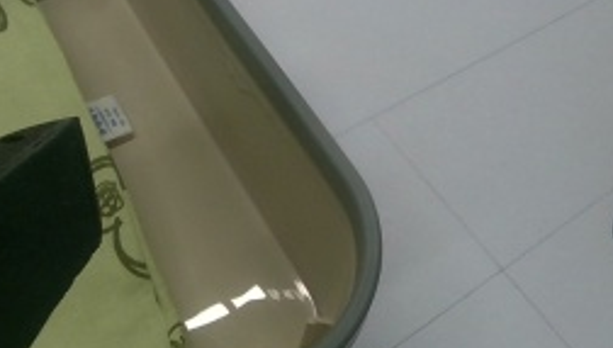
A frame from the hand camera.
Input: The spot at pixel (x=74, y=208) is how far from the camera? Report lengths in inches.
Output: Around 3.2 in.
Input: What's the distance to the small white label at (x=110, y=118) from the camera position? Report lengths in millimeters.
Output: Around 245 mm.
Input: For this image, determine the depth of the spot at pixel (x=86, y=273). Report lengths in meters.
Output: Around 0.181 m.
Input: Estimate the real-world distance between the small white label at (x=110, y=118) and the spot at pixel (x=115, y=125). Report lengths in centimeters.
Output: Around 0.5 cm.
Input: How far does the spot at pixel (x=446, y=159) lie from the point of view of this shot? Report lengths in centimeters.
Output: Around 24.5 cm.
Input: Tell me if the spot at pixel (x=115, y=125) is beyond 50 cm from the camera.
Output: No.
